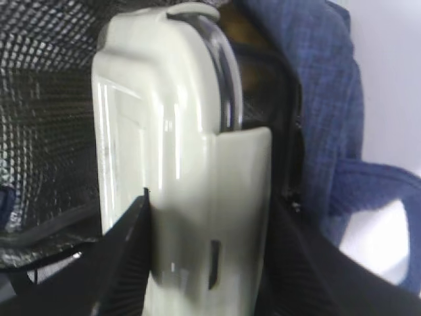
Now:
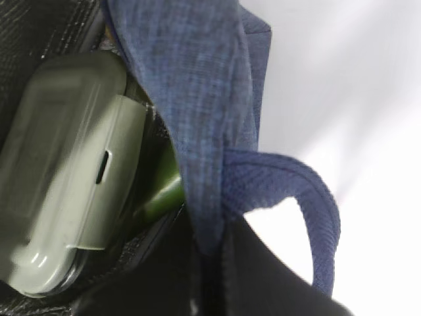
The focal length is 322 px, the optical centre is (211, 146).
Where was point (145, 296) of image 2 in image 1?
on the gripper
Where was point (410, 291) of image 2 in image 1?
out of view
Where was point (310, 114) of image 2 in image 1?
[394, 78]
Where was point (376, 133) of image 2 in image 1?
out of view
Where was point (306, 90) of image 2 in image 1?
[386, 52]
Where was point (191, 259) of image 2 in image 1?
on the gripper
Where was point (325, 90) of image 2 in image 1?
[410, 48]
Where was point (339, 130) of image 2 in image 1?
out of view
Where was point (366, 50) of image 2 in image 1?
out of view
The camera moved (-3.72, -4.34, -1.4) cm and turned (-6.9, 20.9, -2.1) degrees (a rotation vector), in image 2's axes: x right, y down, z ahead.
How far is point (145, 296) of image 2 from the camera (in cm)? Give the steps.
Same point in image 1: it moves with the camera, so can't triangulate
Depth by eye ≈ 6.2 cm
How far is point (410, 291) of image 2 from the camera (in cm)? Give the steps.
Same point in image 1: out of view, so can't triangulate
Depth by eye ≈ 24.1 cm
